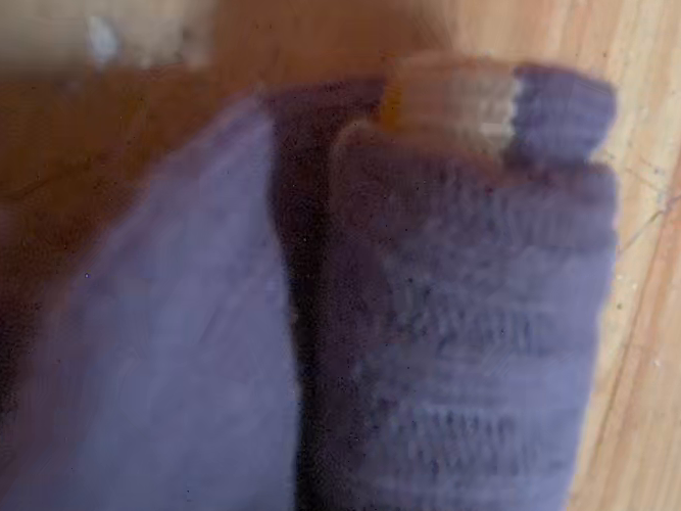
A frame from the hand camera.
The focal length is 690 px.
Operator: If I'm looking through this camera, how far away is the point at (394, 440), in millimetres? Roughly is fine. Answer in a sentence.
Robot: The point at (394, 440) sits about 70 mm away.
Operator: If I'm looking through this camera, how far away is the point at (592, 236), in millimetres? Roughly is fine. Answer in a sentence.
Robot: The point at (592, 236) sits about 66 mm away.
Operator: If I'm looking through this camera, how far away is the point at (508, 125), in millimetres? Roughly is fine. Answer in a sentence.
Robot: The point at (508, 125) sits about 63 mm away.
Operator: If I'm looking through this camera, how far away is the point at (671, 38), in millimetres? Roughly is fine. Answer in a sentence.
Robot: The point at (671, 38) sits about 120 mm away.
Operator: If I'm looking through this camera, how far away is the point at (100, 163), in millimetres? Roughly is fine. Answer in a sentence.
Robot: The point at (100, 163) sits about 69 mm away.
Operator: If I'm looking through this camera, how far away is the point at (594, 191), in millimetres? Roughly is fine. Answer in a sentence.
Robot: The point at (594, 191) sits about 66 mm away.
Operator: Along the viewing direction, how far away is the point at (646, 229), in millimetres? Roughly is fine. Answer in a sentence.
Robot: It's about 134 mm away.
